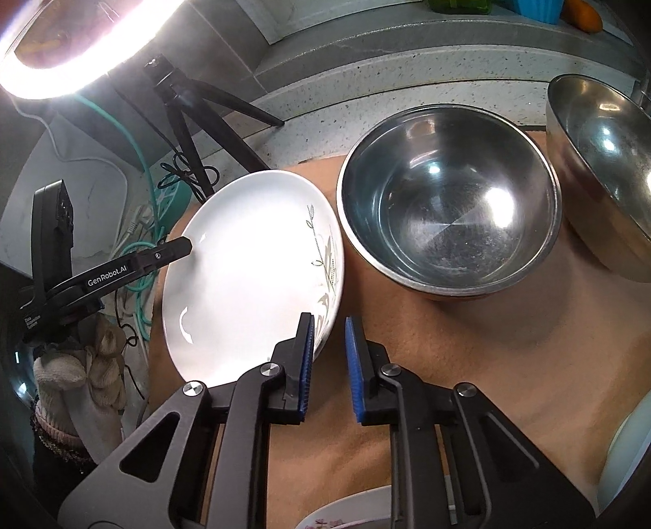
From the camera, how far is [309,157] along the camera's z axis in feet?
0.88

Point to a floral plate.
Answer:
(350,513)

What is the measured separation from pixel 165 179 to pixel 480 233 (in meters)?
0.46

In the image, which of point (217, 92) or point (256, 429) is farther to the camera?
point (217, 92)

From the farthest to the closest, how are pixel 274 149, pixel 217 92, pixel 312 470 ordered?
pixel 274 149, pixel 217 92, pixel 312 470

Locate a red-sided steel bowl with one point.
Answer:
(448, 200)

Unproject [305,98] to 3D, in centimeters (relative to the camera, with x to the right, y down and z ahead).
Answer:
(-2.8, -20.7, 27.9)

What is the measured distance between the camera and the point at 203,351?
0.17m

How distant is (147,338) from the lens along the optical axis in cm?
28.3

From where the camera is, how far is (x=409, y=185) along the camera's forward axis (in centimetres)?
13.9

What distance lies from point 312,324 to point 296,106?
0.30 m

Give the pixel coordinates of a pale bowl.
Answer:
(627, 460)

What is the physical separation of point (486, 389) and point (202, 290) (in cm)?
22.7

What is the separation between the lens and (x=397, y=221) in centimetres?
13.6

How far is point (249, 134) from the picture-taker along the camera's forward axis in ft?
1.11

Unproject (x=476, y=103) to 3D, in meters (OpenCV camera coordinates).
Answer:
(0.167, -0.173, 0.205)

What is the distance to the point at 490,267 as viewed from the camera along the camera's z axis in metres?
0.11

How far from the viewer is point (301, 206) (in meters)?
0.18

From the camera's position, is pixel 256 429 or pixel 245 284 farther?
pixel 245 284

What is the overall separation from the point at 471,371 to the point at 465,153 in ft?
0.41
